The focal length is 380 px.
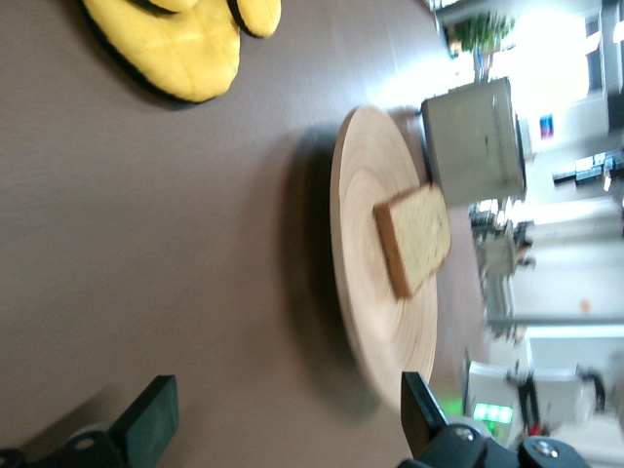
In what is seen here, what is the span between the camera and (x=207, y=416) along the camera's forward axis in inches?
7.73

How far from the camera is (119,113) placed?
0.17 metres

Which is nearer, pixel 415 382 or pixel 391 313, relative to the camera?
pixel 415 382

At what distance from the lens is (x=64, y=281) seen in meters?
0.14

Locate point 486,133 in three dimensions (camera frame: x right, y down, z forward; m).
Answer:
(0.339, -0.208, 0.745)

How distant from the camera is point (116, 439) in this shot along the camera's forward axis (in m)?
0.11

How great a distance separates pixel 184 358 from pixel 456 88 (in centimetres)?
74.7

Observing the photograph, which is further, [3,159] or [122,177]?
[122,177]

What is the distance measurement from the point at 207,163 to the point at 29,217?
100 millimetres

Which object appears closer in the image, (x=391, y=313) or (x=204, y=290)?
(x=204, y=290)

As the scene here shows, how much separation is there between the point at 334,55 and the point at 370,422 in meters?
0.40

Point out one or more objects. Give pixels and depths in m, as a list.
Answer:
- plate (361, 254): 0.378 m

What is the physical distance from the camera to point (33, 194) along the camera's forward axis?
137 millimetres

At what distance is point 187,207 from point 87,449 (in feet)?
0.41

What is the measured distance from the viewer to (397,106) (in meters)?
0.66

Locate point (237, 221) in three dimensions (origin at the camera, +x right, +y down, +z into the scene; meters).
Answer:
(-0.049, -0.010, 0.238)

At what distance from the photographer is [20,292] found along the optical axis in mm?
130

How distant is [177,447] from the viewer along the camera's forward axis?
17.8cm
